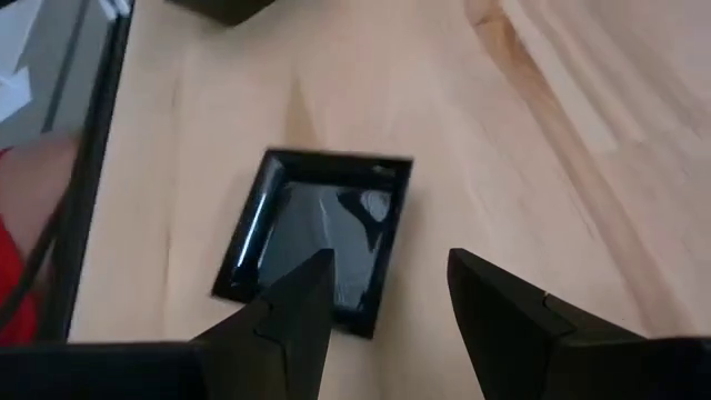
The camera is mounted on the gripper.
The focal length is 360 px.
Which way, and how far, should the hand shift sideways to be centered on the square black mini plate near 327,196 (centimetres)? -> 2.4 cm left
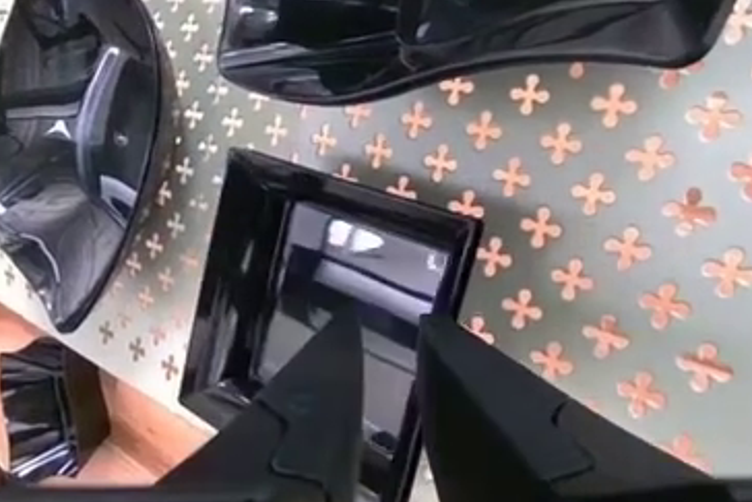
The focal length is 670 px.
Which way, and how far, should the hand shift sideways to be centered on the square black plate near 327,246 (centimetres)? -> 1.1 cm left
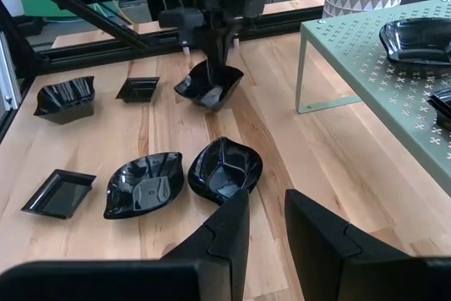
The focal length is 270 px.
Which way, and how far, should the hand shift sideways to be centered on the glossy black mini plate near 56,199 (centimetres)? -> 23.9 cm left
